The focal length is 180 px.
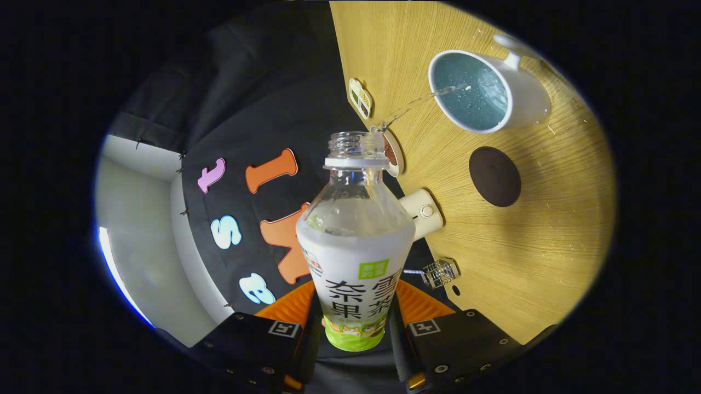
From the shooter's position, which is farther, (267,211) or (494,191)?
(267,211)

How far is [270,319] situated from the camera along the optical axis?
6.8cm

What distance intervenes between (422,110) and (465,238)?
316mm

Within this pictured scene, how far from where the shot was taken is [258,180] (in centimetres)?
79.6

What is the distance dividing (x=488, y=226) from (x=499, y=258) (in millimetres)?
72

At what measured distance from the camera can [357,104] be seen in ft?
1.973

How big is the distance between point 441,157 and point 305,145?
656 mm

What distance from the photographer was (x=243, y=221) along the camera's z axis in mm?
785

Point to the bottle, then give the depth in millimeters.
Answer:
[355,241], 70 millimeters

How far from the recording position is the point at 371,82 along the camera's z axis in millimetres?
396

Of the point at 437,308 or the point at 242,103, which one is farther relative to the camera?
the point at 242,103

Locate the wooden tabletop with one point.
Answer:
(547, 230)

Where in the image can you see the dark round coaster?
(494, 176)

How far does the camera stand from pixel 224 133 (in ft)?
2.874

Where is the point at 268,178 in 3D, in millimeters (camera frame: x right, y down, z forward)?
(-421, -140, 790)

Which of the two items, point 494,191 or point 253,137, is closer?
point 494,191

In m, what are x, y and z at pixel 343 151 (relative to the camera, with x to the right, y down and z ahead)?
(-0.005, -0.028, 0.079)

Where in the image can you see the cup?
(520, 109)

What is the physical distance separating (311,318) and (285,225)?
73.0 centimetres

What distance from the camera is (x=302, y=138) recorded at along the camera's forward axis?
79.2 cm

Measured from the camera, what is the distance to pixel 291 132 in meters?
0.804
